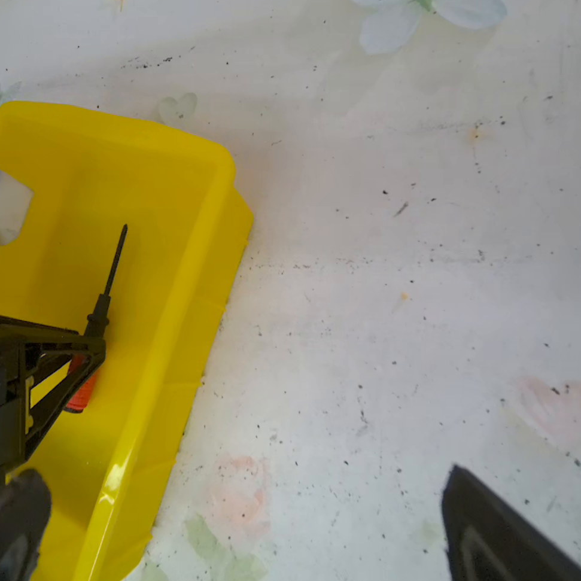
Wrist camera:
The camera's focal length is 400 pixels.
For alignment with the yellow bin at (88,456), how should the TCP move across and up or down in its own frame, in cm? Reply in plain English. To line the gripper up with the yellow bin at (88,456) in its own frame, it should move 10.2 cm to the left and 14.5 cm down.
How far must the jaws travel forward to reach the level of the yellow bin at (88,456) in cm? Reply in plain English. The axial distance from the jaws to the yellow bin at (88,456) is 12.4 cm.
